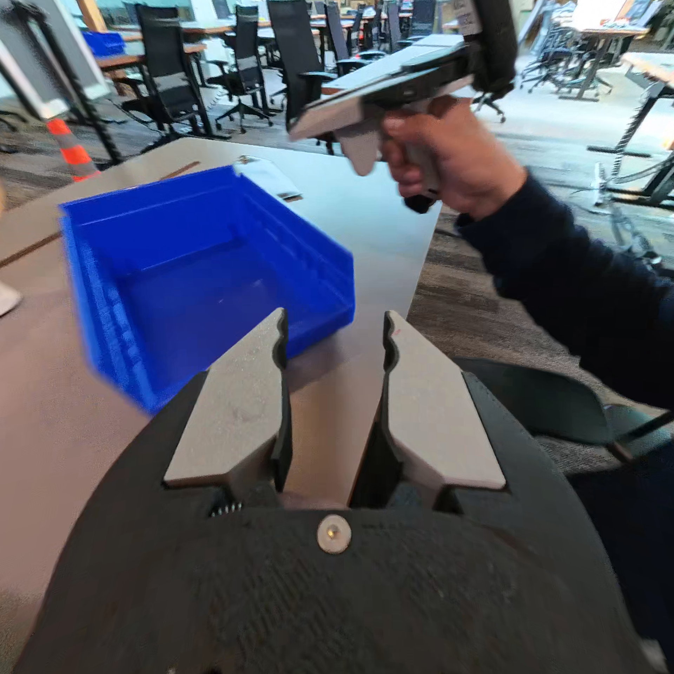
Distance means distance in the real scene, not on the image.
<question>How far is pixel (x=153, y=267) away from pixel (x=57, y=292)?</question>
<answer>0.122 metres.</answer>
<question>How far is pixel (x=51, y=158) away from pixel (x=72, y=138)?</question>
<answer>2.287 metres.</answer>
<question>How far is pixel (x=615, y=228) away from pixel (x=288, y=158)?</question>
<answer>2.387 metres.</answer>
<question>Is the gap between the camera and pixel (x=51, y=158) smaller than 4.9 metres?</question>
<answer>Yes.</answer>
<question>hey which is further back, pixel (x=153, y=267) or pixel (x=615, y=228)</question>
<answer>Pixel (x=615, y=228).</answer>
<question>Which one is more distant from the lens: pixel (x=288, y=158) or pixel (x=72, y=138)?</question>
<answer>Pixel (x=72, y=138).</answer>
